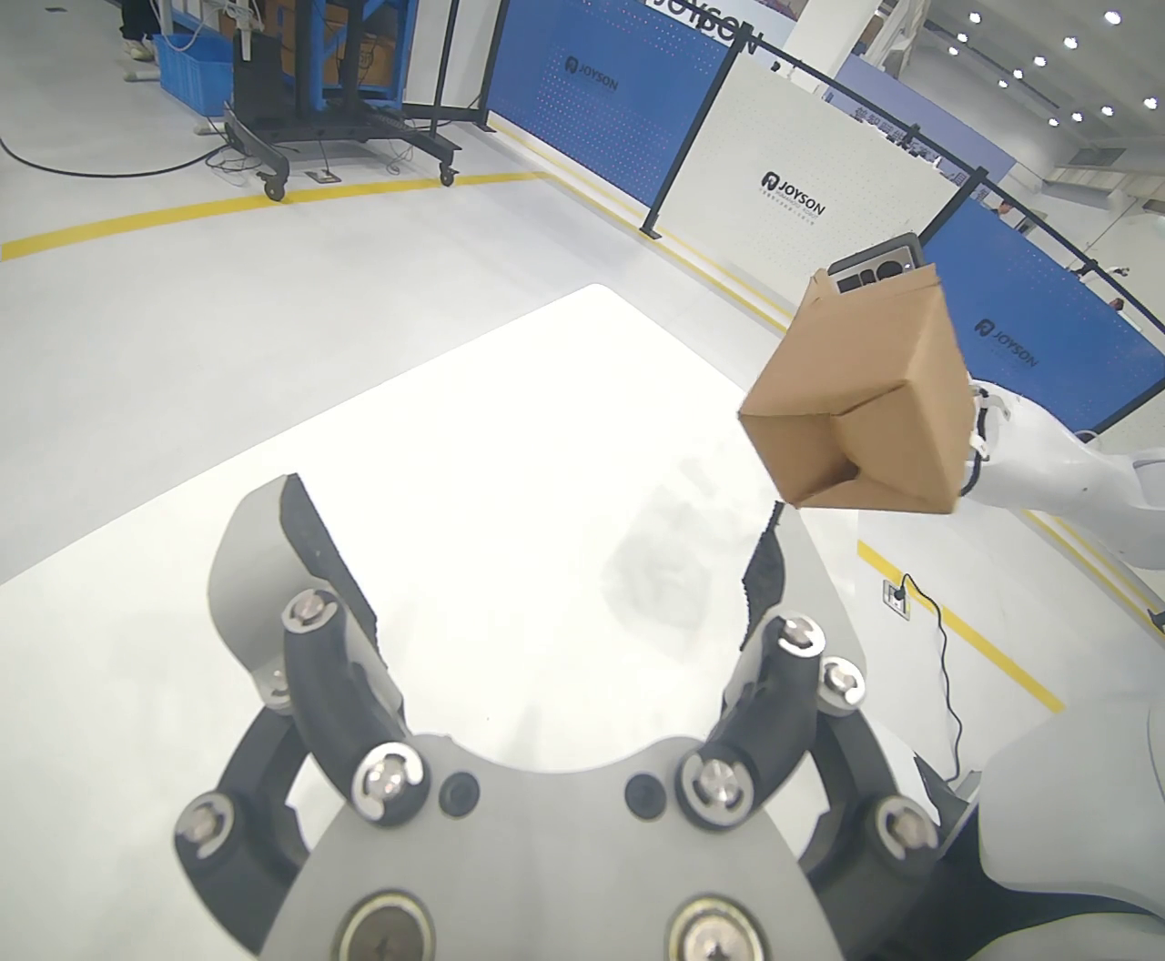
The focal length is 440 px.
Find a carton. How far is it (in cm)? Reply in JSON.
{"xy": [864, 410], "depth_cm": 19.3}
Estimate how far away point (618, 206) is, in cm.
302.0
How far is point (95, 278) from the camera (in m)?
1.14
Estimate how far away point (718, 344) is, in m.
2.33
